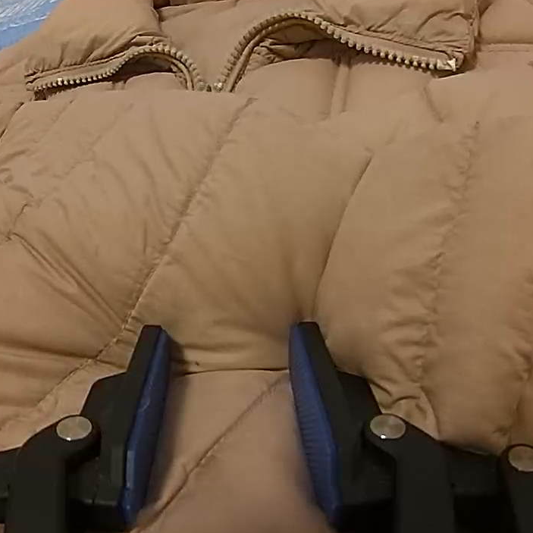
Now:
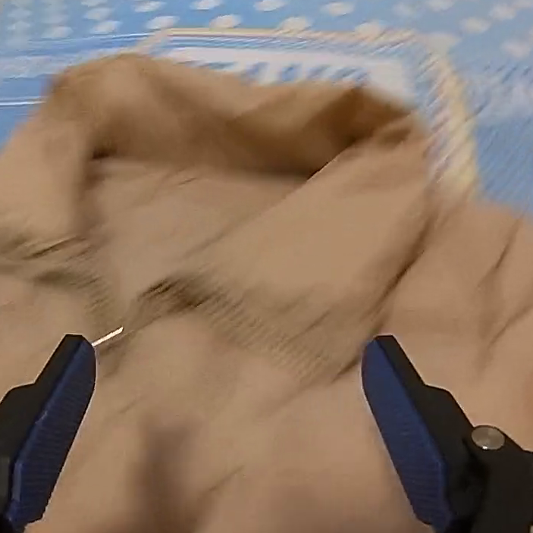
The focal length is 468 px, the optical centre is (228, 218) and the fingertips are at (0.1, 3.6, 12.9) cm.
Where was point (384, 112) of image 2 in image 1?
out of view
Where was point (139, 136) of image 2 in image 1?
out of view
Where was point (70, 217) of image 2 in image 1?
[146, 19]
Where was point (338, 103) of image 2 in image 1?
out of view
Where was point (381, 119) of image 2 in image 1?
out of view
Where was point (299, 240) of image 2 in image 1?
out of view
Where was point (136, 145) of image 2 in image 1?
out of view
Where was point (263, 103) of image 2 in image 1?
out of view
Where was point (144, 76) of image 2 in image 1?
out of view
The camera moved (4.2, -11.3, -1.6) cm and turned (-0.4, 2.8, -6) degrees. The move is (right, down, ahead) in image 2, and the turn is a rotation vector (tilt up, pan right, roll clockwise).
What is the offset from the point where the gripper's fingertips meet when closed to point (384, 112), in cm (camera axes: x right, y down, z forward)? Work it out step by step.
In image 1: out of view, so can't triangulate
Depth ≈ 22.1 cm
Right of the camera ≈ 7.8 cm
Down from the camera ≈ -5.3 cm
From the fingertips = (right, down, depth) − fingertips = (7.8, -5.3, 22.1) − (0.1, 3.6, 12.9) = (7.7, -8.9, 9.2) cm
Is that point where the fingertips would close? no
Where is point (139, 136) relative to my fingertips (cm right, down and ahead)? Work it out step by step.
In image 1: out of view, so can't triangulate
Depth ≈ 28.7 cm
Right of the camera ≈ -5.6 cm
Down from the camera ≈ -5.2 cm
From the fingertips = (right, down, depth) − fingertips = (-5.6, -5.2, 28.7) − (0.1, 3.6, 12.9) = (-5.7, -8.8, 15.8) cm
Is that point where the fingertips would close? no
